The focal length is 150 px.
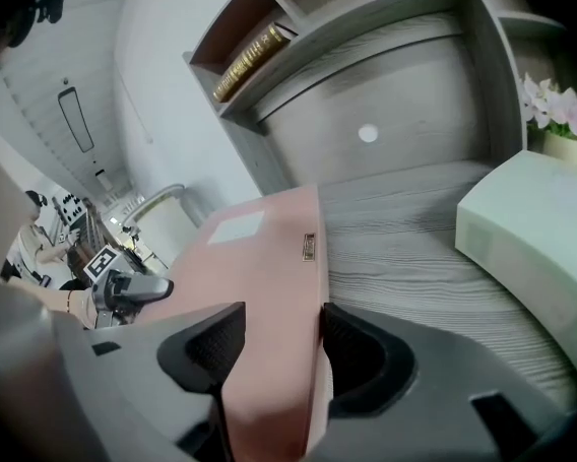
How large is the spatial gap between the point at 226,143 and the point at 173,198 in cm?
50.2

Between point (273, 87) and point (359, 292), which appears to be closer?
point (359, 292)

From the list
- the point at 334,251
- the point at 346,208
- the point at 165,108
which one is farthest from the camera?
the point at 165,108

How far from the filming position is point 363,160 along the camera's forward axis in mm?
375

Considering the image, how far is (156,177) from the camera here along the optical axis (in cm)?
137.1

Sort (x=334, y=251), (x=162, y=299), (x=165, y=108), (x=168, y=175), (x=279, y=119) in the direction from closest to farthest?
1. (x=162, y=299)
2. (x=334, y=251)
3. (x=279, y=119)
4. (x=165, y=108)
5. (x=168, y=175)

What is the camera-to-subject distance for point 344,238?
23.3 centimetres

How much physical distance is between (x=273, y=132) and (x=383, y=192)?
376mm

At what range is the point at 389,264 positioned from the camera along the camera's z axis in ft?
0.516

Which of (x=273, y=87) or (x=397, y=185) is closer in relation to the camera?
(x=397, y=185)

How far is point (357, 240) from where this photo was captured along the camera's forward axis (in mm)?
216

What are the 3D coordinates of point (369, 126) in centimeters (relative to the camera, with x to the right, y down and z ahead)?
(20.0, -25.6, 31.1)

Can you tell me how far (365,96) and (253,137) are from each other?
0.335 metres

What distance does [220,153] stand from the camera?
0.644m

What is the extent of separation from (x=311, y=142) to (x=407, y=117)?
0.859 ft

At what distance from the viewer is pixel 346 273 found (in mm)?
178

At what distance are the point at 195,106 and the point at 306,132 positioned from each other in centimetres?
56.8

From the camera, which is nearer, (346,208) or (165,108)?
(346,208)

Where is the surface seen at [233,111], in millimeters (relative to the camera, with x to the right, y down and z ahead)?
(-157, -345, 358)

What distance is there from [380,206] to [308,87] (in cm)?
34.8

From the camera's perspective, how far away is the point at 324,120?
35.2 cm

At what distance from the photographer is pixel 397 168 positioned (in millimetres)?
337

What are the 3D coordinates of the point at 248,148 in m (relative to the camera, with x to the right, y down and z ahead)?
(-0.120, -0.249, 0.422)
